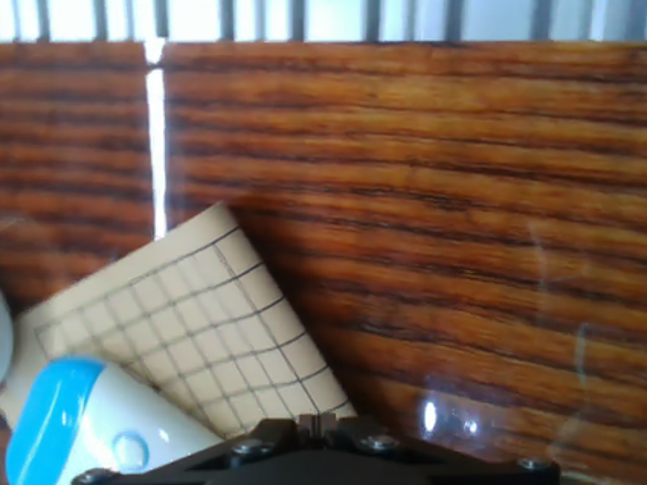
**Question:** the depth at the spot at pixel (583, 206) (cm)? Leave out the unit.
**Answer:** 32.5

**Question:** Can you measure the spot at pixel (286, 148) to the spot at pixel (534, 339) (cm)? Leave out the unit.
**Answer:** 16.2

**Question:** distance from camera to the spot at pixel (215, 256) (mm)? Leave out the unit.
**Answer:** 363

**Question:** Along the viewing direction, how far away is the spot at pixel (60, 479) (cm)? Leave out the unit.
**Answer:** 43.3

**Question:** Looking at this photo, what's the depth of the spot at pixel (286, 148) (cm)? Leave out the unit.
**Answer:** 36.6

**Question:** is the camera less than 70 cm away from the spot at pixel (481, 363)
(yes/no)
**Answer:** Yes

